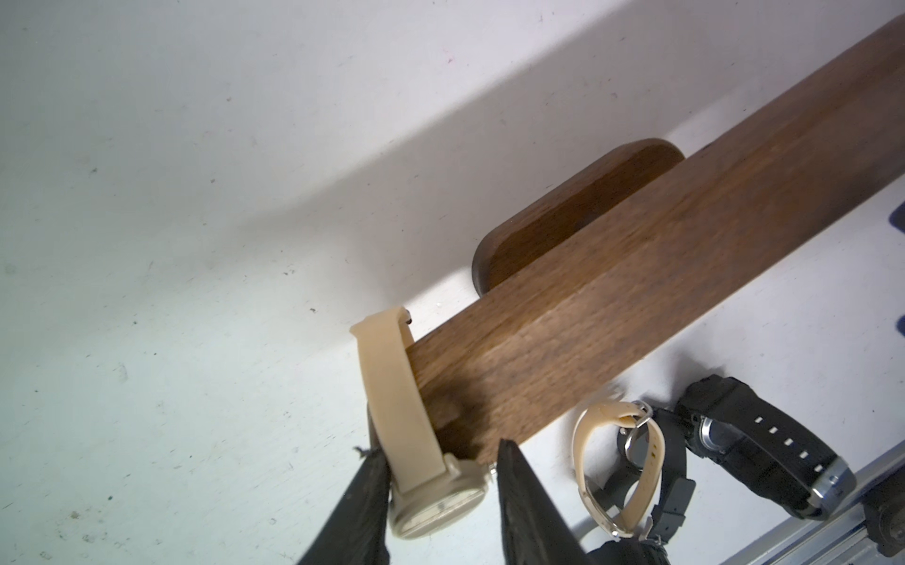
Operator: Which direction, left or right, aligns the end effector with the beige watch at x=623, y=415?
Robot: Right, that's it.
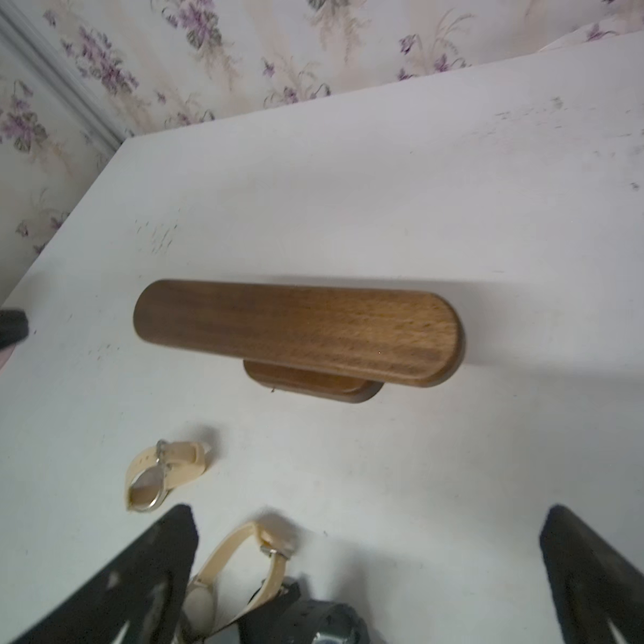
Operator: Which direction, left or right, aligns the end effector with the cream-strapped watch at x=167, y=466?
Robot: Left, that's it.
